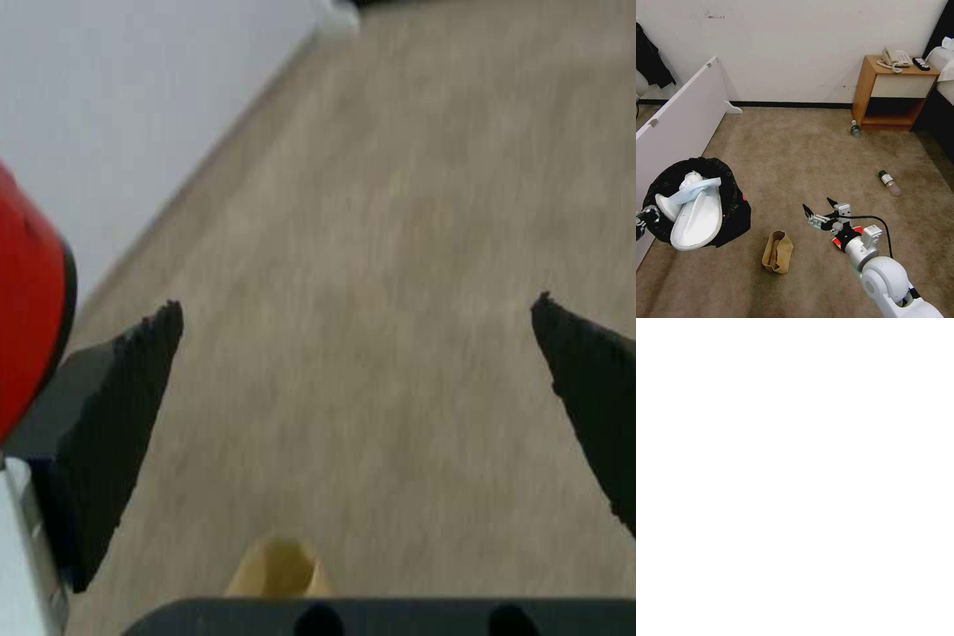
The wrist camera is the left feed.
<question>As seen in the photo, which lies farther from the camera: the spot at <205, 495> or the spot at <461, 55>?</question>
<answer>That's the spot at <461, 55>.</answer>
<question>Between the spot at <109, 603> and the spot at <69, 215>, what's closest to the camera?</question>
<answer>Closer: the spot at <109, 603></answer>
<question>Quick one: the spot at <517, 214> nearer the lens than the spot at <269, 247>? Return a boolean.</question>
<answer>True</answer>
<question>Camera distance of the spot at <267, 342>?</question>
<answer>The spot at <267, 342> sits about 635 millimetres away.</answer>
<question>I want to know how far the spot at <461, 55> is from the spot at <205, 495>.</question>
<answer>~910 millimetres</answer>
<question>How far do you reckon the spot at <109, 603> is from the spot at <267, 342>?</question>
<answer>Close to 306 millimetres.</answer>
